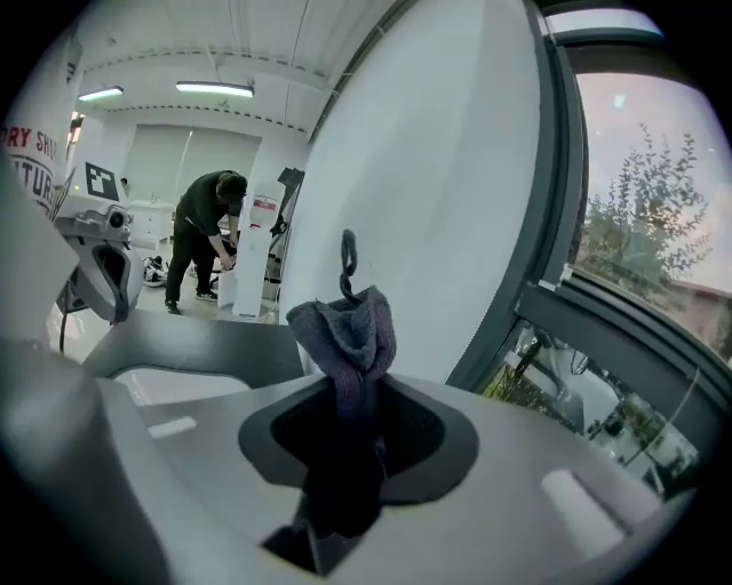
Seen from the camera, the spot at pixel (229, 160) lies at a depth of 250.8 cm.
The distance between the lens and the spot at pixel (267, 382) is 29.2 cm.
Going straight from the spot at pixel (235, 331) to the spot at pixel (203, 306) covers 156.8 cm.
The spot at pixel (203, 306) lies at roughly 133.7 cm from the camera.
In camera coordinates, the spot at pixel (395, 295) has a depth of 20.0 cm.
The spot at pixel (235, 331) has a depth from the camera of 37.6 cm.
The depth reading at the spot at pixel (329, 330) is 9.6 cm.
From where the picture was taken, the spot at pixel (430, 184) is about 17.1 cm away.
